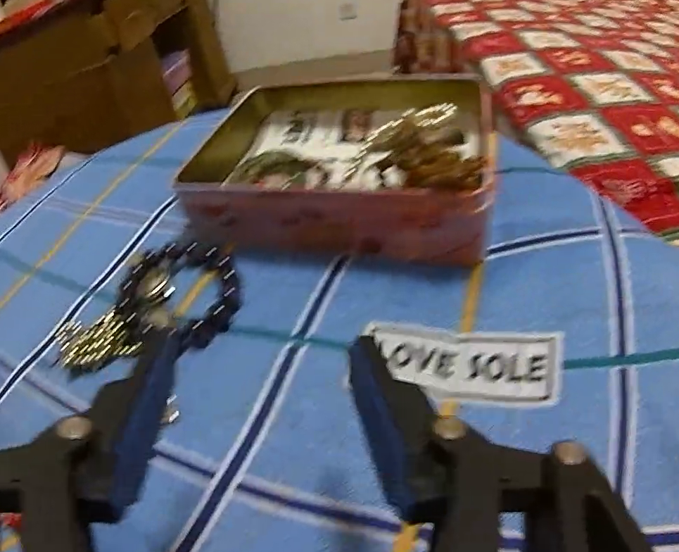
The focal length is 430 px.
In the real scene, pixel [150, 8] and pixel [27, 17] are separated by 44 centimetres, point to point.
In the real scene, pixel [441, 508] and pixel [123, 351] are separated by 20 centimetres, point to point.
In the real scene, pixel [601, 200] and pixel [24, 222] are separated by 48 centimetres, point to point.
